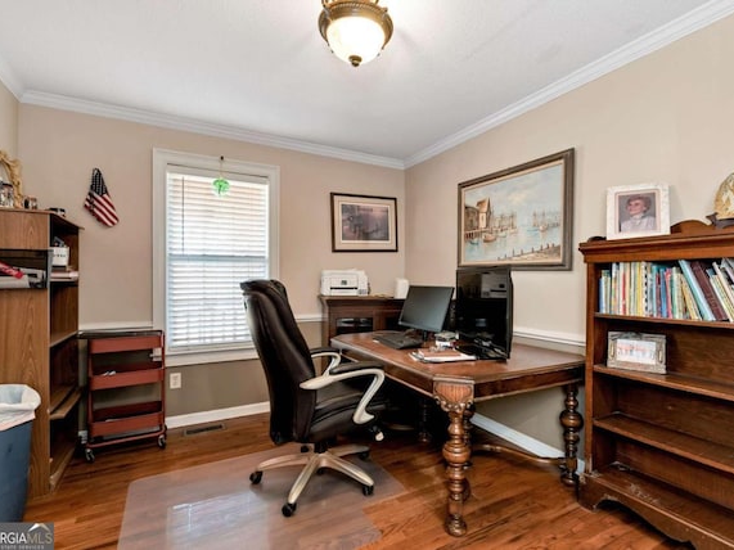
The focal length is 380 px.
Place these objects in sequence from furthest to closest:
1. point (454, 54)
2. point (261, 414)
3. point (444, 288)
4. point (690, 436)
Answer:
1. point (261, 414)
2. point (444, 288)
3. point (454, 54)
4. point (690, 436)

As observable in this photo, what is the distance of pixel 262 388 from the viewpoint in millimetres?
3454

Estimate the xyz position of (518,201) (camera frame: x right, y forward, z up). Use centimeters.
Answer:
(112, 272, 54)

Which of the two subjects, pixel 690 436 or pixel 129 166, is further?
pixel 129 166

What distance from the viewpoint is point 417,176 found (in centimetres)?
393

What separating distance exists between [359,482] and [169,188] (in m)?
2.65

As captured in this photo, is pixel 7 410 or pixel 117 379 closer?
pixel 7 410

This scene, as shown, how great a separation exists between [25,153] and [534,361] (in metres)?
3.63

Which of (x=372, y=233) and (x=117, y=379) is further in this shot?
(x=372, y=233)

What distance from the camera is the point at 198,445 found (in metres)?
2.77

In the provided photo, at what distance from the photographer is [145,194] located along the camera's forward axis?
3.06 meters

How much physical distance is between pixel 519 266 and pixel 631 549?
66.0 inches

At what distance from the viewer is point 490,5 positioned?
1.73 metres

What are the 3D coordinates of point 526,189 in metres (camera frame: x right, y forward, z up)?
(1.15, 2.66, 0.62)

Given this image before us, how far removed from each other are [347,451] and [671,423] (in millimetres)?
1785

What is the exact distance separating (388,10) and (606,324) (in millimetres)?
1944

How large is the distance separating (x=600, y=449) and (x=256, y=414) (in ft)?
8.72

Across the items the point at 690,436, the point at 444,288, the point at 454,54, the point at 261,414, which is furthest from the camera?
the point at 261,414

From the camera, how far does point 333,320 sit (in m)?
3.45

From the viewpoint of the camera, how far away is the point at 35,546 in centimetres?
173

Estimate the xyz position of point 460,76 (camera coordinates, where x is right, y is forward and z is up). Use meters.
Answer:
(0.60, 2.34, 1.25)

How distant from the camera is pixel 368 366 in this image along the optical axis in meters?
1.99

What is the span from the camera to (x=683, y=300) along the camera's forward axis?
1.63 m
